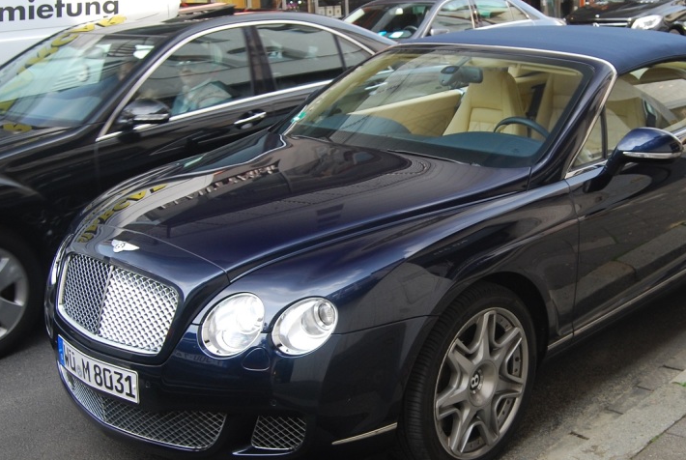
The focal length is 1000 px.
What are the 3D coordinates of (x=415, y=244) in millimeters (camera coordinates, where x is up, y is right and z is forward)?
(-47, 246, 3344)

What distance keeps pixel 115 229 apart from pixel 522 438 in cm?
176

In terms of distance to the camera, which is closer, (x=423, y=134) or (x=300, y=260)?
(x=300, y=260)

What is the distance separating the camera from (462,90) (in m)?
4.45

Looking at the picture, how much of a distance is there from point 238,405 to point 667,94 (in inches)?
108

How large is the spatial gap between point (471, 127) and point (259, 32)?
2.52 m

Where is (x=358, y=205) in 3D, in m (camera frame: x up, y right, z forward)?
(0.09, 0.06, 3.59)

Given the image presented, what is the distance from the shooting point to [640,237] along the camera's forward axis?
4286 mm

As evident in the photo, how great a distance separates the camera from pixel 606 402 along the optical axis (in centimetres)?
421

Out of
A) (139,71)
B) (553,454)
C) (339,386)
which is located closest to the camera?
(339,386)

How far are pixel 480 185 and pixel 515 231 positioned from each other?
0.82 feet

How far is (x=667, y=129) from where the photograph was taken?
15.2ft

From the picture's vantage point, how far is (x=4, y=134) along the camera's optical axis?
5.41 meters

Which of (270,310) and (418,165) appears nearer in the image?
(270,310)

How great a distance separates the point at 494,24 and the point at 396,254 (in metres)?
9.65

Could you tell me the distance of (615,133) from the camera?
4256 mm

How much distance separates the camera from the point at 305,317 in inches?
123

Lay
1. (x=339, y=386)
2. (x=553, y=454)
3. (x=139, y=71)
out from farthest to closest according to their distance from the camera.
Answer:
1. (x=139, y=71)
2. (x=553, y=454)
3. (x=339, y=386)

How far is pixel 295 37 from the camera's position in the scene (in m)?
6.61

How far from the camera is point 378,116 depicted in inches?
179

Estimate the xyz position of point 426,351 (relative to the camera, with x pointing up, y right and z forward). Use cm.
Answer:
(-40, 28, 332)

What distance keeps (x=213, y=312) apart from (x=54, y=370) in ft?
6.25
